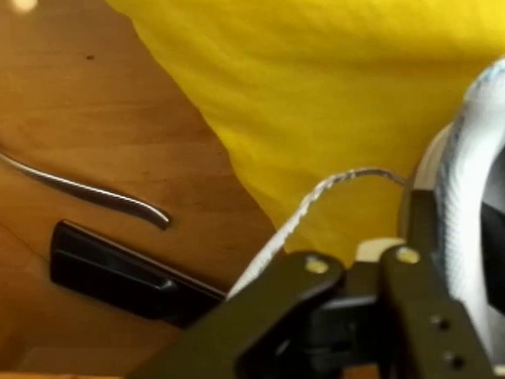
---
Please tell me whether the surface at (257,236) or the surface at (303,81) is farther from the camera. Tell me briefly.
the surface at (257,236)
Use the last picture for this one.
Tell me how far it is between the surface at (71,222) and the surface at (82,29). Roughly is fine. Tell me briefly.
~18cm
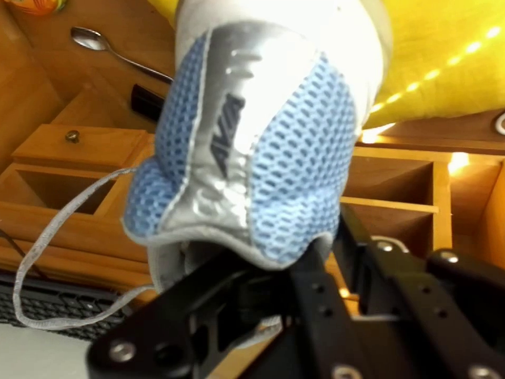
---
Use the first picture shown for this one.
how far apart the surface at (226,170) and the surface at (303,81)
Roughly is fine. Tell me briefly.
It's about 19cm.
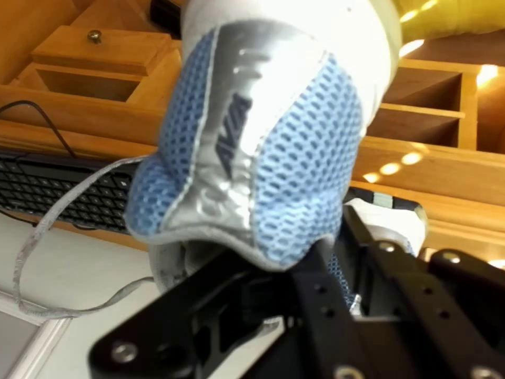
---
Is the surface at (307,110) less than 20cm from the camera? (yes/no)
yes
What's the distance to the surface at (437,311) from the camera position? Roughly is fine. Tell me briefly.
The depth is 9cm.
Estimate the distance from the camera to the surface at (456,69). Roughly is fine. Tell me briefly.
I'd say 49cm.
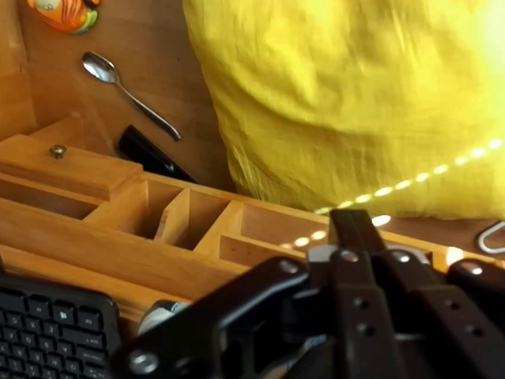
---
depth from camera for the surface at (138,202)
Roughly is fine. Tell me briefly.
Depth: 62cm.
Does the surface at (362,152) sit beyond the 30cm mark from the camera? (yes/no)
yes
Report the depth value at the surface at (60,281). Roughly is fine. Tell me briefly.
It's about 38cm away.
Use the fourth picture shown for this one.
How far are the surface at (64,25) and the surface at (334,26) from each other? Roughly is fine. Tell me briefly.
Best guess: 43cm.
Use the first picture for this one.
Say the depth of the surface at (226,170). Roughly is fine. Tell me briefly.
The camera is 44cm from the surface at (226,170).
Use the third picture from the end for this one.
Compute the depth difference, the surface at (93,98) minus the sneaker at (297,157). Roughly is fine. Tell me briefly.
The surface at (93,98) is farther by 65cm.
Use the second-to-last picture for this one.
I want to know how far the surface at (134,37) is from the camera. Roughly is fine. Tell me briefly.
It's about 59cm away.
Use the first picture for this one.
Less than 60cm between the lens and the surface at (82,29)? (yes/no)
yes
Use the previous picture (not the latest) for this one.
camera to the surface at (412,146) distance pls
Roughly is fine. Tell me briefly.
Looks like 34cm.
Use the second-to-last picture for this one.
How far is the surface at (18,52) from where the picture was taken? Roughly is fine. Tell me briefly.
About 69cm from the camera.
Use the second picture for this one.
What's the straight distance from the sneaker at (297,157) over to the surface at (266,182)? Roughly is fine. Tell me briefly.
About 1cm apart.
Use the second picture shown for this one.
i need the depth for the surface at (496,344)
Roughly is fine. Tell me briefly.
Around 11cm.
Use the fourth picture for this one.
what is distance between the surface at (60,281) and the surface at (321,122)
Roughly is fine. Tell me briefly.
Somewhere around 35cm.
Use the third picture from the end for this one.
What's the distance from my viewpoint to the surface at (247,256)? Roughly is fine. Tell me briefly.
Looks like 11cm.
